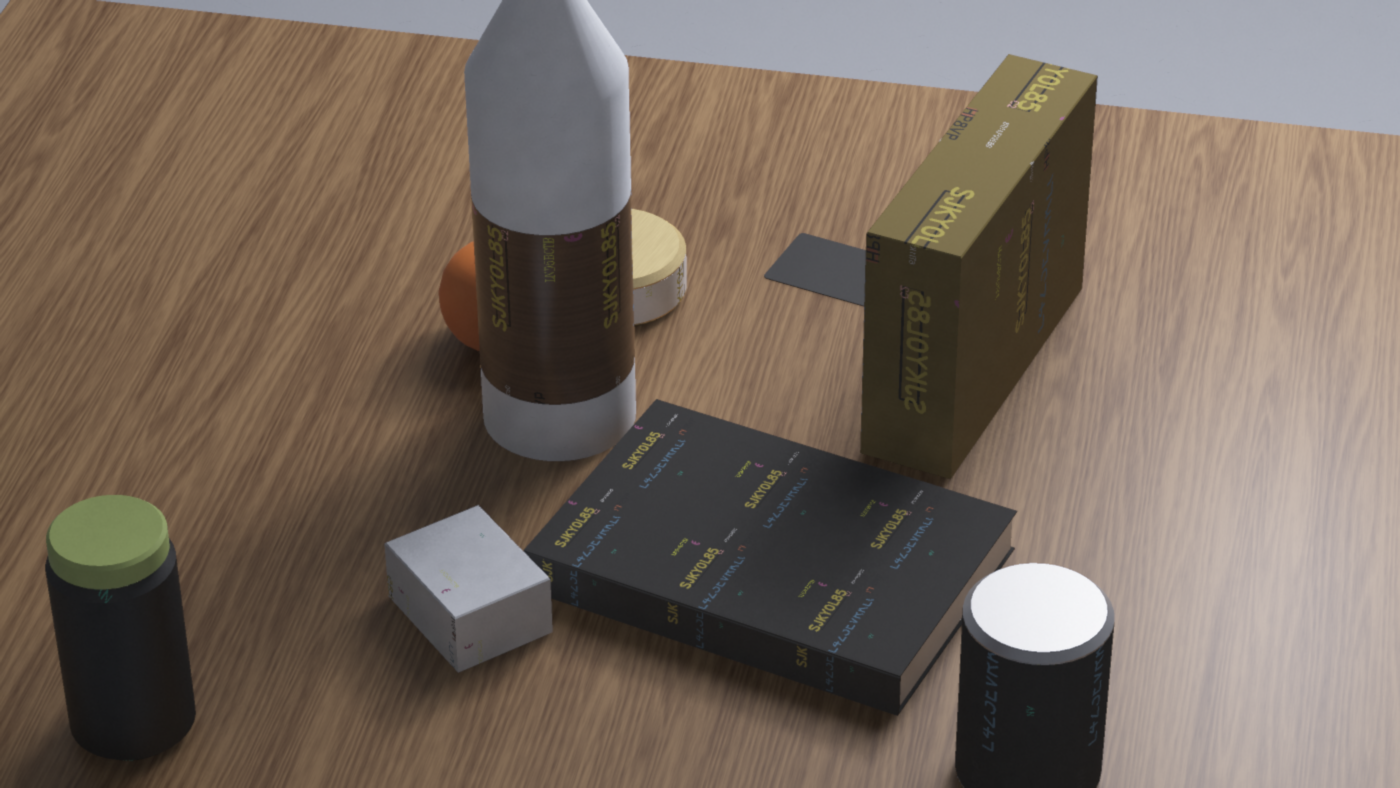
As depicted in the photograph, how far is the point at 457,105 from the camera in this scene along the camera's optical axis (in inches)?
88.73

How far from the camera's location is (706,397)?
199.8cm

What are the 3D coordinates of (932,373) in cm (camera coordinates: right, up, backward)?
(12.8, 1.1, -189.7)

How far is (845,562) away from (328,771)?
0.298 metres

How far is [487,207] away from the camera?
1865mm

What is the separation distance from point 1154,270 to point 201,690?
657 mm

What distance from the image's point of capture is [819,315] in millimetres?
2063

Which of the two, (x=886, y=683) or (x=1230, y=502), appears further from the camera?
(x=1230, y=502)

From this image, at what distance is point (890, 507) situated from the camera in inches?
73.73

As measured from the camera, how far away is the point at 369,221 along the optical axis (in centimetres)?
214.6

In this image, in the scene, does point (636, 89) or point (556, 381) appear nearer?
point (556, 381)

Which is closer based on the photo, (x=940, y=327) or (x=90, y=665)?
(x=90, y=665)

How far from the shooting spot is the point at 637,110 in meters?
2.247

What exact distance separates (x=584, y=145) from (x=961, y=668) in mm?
355

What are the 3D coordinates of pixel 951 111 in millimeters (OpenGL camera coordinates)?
(164, 184, -2244)

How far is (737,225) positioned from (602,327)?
25.5cm

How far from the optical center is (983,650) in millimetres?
1663
